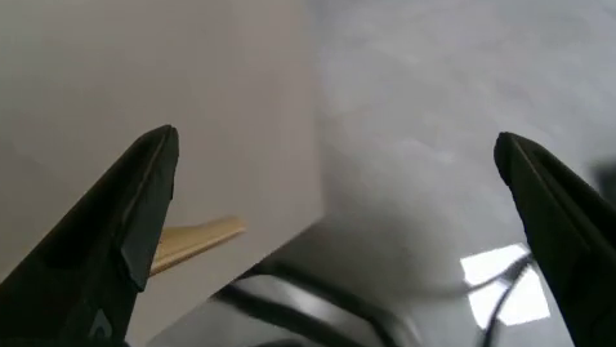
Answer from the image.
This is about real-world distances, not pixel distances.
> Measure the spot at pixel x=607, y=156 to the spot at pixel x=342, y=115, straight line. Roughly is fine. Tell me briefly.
Around 433 millimeters.
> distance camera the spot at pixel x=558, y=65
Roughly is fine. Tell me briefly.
I'd estimate 684 millimeters.
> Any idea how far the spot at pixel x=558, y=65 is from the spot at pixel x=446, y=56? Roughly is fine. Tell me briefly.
I'd say 179 millimeters.
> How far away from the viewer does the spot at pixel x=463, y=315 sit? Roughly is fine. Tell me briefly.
Depth: 725 millimeters.
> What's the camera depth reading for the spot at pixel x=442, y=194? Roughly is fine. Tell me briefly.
It's about 725 millimeters away.
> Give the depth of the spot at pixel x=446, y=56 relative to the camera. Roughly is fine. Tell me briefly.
It's 721 millimeters away.
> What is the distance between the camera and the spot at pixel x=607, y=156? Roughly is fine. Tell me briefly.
Close to 668 millimeters.
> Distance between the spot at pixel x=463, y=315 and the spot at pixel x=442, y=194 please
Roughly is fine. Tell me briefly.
I'd say 207 millimeters.
